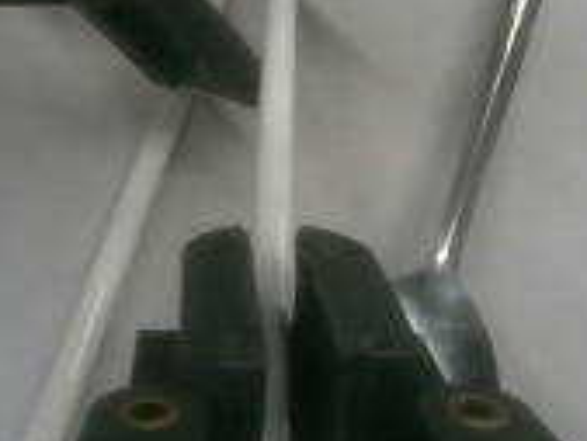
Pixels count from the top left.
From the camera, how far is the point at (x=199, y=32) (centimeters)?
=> 13.3 centimeters
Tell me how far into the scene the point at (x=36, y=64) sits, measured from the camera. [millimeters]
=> 167 millimeters
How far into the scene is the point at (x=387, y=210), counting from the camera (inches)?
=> 6.4 inches
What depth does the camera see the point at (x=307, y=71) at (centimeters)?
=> 17.4 centimeters
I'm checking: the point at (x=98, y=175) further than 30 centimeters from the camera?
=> No
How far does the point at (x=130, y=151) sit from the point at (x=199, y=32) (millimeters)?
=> 38 millimeters
